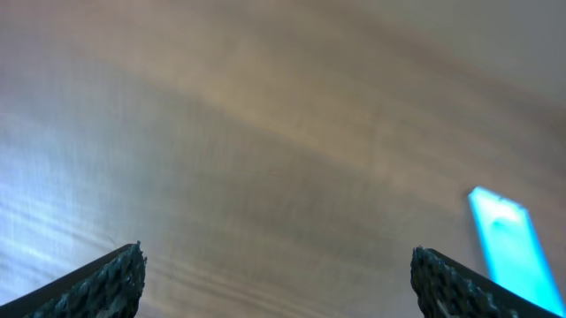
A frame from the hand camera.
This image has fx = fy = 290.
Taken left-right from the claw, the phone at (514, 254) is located 0.21m to the right.
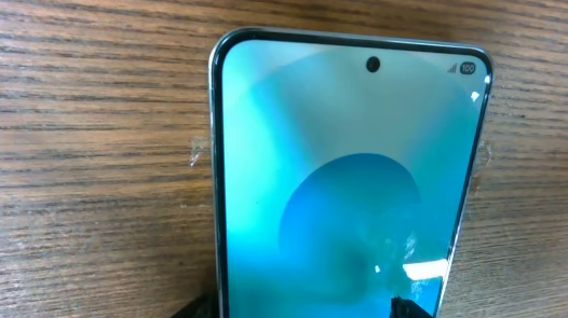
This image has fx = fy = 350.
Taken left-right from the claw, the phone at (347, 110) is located 0.01m to the right.
